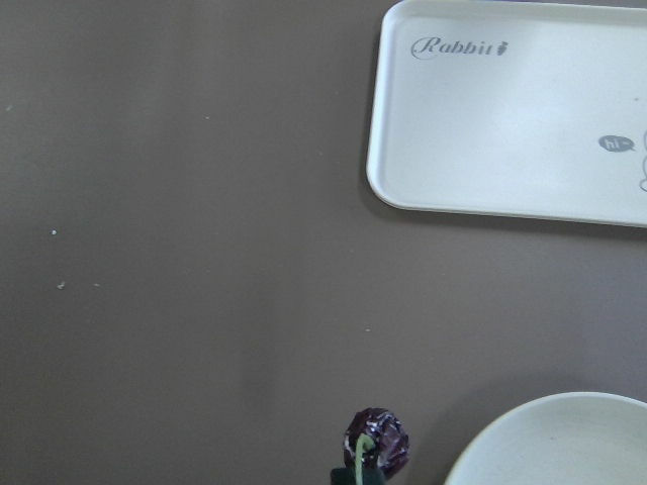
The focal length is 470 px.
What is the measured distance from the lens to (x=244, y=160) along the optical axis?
0.400 m

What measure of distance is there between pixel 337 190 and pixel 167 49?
22.5 cm

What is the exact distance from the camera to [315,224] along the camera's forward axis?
0.375 metres

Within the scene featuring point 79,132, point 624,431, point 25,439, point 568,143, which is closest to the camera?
point 624,431

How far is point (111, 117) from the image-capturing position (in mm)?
423

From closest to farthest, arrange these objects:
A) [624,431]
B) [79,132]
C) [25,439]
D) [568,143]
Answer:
[624,431], [25,439], [568,143], [79,132]

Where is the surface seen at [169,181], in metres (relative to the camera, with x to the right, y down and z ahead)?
(-0.130, -0.054, 0.396)

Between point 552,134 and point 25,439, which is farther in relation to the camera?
point 552,134

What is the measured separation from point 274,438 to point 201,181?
8.30 inches

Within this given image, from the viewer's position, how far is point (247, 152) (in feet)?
1.322

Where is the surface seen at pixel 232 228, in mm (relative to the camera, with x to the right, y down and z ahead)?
(-74, -13, 377)

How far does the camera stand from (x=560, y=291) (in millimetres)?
346

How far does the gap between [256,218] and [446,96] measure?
198 millimetres

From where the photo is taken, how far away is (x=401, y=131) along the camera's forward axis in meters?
0.400

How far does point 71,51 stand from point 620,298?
1.731ft

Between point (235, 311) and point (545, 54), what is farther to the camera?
point (545, 54)

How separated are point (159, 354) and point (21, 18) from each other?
387 mm

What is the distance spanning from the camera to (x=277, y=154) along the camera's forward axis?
401mm

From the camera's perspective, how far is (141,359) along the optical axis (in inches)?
13.43

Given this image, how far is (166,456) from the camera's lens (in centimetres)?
31.6

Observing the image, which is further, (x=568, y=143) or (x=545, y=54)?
(x=545, y=54)

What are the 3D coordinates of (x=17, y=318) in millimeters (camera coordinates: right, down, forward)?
(-233, 56, 357)

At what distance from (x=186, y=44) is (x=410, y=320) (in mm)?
334
